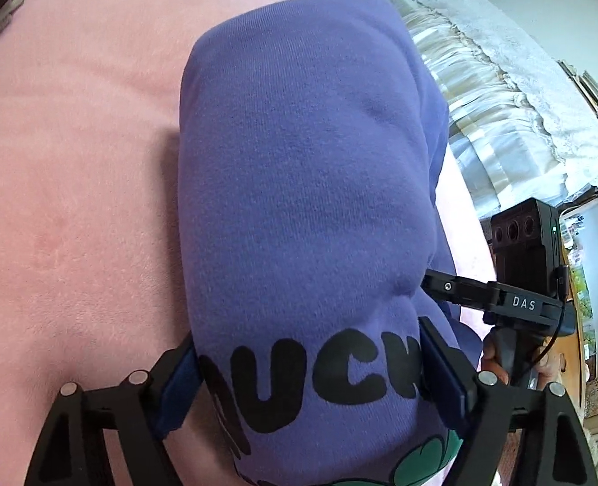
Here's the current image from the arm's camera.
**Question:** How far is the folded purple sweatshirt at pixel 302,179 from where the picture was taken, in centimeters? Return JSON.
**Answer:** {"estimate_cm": 8.4}

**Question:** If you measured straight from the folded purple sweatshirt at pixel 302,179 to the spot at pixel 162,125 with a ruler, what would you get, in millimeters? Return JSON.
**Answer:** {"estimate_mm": 157}

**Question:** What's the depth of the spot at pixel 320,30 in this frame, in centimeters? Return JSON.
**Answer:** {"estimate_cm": 9.1}

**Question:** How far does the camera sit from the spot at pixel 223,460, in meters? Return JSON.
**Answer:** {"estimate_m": 0.116}

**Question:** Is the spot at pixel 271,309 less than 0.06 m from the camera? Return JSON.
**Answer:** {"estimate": false}

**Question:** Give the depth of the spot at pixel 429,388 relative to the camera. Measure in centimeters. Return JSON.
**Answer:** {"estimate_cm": 8.4}

